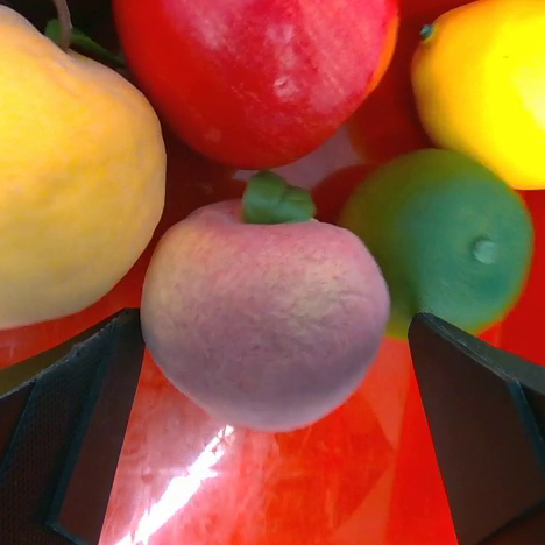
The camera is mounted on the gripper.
**A point further along the ray from the peach past the green-orange fruit @ 445,229 lies on which side of the green-orange fruit @ 445,229, left or right?**
Right

**If the camera photo were rotated 360 degrees, which side of the green-orange fruit @ 445,229 would the peach appear on: right or left?**
Left

